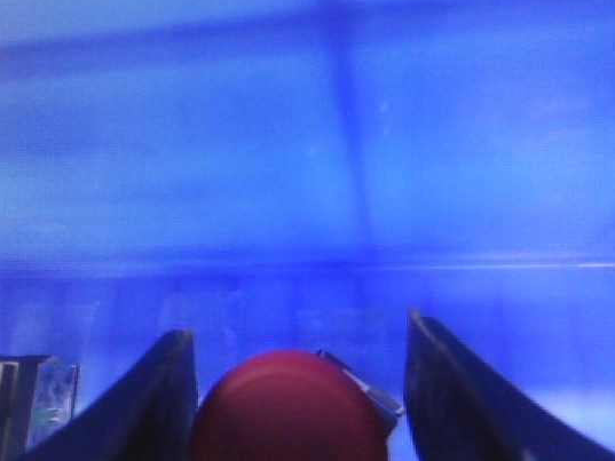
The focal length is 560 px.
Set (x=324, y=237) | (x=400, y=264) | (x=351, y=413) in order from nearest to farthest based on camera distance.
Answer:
(x=351, y=413) → (x=324, y=237) → (x=400, y=264)

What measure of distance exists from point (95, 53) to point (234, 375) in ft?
0.214

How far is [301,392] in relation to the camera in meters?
0.109

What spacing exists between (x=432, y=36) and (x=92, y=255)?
144mm

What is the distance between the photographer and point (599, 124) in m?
0.109

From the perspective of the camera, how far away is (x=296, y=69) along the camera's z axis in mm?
91

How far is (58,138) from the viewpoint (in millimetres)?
112

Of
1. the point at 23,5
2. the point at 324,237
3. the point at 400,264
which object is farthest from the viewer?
the point at 400,264

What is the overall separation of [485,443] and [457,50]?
0.186 feet

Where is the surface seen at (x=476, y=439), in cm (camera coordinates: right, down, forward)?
(2.3, 2.9, 8.0)

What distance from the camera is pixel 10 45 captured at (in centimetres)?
8.4

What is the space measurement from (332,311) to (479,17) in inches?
4.97

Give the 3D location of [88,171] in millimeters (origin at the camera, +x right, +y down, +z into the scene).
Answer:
(-49, -13, 125)

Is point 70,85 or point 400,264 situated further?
point 400,264

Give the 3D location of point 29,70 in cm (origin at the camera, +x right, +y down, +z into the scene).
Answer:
(-4.5, -2.6, 9.0)

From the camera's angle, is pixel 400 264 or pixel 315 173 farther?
pixel 400 264

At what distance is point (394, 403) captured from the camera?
0.169 meters

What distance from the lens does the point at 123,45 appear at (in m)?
0.084

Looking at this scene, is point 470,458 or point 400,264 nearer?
point 470,458

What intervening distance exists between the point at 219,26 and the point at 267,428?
72mm

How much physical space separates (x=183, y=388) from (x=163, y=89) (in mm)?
54

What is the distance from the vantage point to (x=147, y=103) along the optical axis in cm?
10.0

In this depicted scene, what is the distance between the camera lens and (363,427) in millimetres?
106
